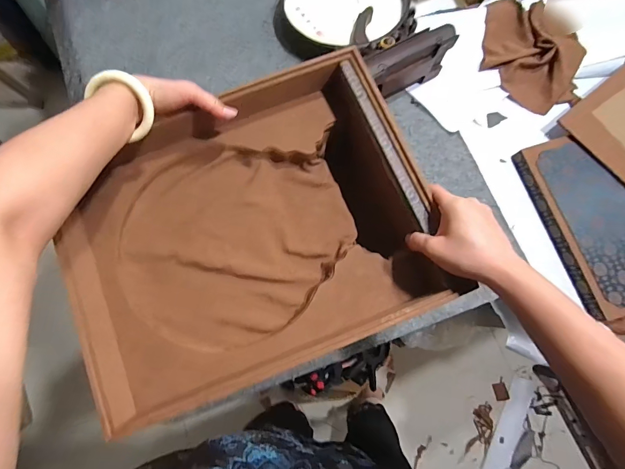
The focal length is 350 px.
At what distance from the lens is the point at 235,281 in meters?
0.464

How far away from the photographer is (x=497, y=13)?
2.632 feet

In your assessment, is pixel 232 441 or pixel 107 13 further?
pixel 107 13

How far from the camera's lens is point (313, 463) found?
25.3 centimetres

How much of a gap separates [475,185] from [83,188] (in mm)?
674

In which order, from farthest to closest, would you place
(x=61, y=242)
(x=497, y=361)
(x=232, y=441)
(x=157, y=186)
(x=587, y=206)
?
(x=497, y=361) → (x=587, y=206) → (x=157, y=186) → (x=61, y=242) → (x=232, y=441)

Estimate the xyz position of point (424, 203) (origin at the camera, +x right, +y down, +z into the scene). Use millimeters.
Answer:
(129, -36, 422)

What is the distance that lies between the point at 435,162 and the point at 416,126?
0.279ft

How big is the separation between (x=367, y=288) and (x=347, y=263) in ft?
0.127

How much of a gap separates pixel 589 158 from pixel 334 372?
782mm

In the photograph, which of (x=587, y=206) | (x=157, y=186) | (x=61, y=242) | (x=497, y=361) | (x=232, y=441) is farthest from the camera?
(x=497, y=361)

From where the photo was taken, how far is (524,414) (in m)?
1.296

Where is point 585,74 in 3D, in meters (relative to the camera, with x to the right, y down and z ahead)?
(0.588, -0.350, 0.820)

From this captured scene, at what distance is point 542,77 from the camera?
2.613 feet

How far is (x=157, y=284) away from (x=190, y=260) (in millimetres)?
52

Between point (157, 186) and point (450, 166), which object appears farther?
point (450, 166)

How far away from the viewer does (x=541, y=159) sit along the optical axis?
0.740 m

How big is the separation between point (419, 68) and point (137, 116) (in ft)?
1.845

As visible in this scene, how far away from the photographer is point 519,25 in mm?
798

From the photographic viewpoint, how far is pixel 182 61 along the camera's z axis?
2.414ft

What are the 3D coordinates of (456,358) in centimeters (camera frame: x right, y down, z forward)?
(50.7, 44.6, 132.0)

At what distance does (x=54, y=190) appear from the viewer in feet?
0.907
